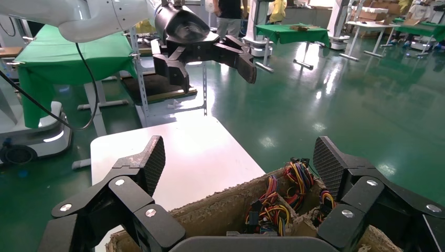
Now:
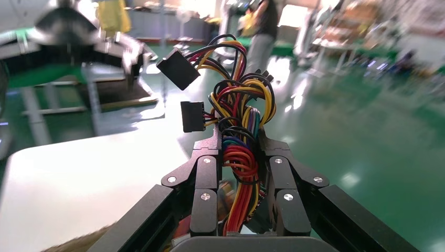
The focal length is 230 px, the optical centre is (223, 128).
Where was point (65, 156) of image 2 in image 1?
[135, 144]
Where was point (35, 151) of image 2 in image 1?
[108, 139]
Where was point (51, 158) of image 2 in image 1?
[124, 145]
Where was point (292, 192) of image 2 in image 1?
on the gripper
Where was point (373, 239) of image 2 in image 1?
on the gripper
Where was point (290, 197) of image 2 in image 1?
on the gripper
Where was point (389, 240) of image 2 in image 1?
on the gripper
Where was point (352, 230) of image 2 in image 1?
on the gripper
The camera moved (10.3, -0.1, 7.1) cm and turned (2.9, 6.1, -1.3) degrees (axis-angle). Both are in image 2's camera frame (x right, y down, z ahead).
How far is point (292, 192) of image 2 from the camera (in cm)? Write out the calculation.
In image 1: it moves with the camera, so can't triangulate
Estimated depth: about 8.7 cm
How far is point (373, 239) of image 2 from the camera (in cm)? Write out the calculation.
In image 1: it moves with the camera, so can't triangulate
Estimated depth: about 6.8 cm
